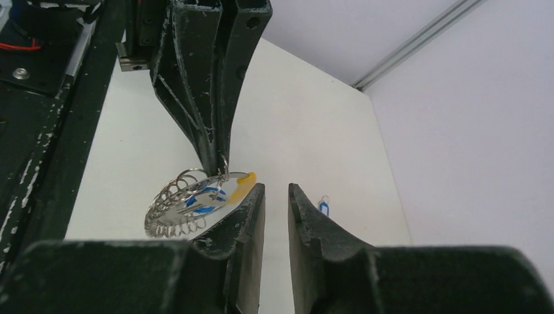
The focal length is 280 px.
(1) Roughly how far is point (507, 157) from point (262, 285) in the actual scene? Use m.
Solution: Around 0.556 meters.
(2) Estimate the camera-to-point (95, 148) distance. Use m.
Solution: Point (95, 148) sits about 0.354 meters away.
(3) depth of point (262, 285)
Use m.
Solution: Looks like 0.410 meters.
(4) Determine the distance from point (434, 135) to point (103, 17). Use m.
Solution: Around 0.749 meters, point to point.
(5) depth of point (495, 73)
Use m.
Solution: I'd estimate 0.632 meters.
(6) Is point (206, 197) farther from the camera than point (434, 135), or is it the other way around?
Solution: Looks like point (434, 135).
